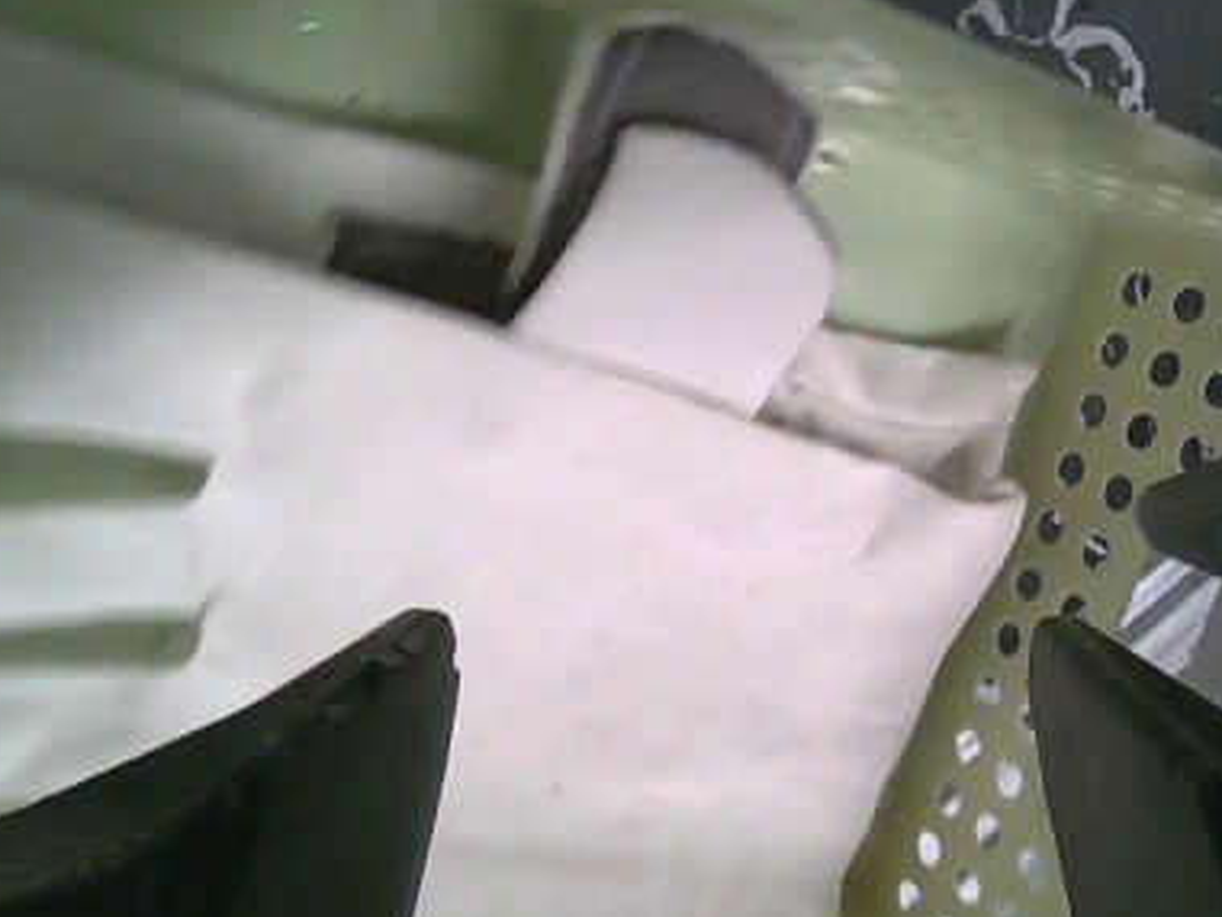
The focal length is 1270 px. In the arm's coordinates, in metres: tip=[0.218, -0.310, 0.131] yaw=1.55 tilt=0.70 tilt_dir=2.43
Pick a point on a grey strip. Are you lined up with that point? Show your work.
Grey strip: pixel (676, 120)
Where the gripper would land, going straight down: (508, 439)
Error right in the picture ≈ 0.020 m
Error up in the picture ≈ 0.055 m
Picture right, in the arm's axes = (cos(yaw), sin(yaw)) = (cos(1.55), sin(1.55)) = (0.021, 1.000)
Picture up, in the arm's axes = (-sin(yaw), cos(yaw)) = (-1.000, 0.021)
Move = error right × picture right + error up × picture up = 0.020 × (0.021, 1.000) + 0.055 × (-1.000, 0.021) = (-0.055, 0.021) m
New position = tip + move = (0.218, -0.310) + (-0.055, 0.021) = (0.163, -0.289) m
Length of the move = √((-0.055)² + 0.021²) = 0.059 m
Lined up (within 0.02 m)? 0.059 ≥ 0.02, so no
